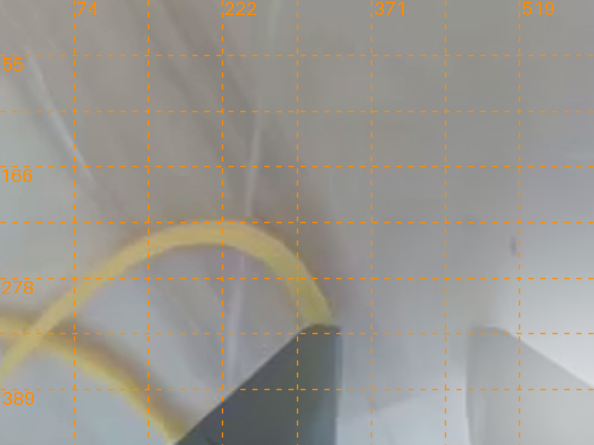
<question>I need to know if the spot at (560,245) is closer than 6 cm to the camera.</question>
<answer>nope</answer>
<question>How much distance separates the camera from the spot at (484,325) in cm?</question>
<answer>about 10.6 cm</answer>
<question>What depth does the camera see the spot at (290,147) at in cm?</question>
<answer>about 9.6 cm</answer>
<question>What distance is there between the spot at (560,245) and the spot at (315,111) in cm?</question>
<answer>about 3.4 cm</answer>
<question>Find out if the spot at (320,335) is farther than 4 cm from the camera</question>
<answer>yep</answer>
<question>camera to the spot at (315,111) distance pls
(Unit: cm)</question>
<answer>about 9.3 cm</answer>
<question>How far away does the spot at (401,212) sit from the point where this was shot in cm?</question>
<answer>about 9.9 cm</answer>
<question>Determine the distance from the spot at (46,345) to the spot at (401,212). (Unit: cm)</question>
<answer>about 5.0 cm</answer>
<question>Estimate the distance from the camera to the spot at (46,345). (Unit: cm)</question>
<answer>about 10.9 cm</answer>
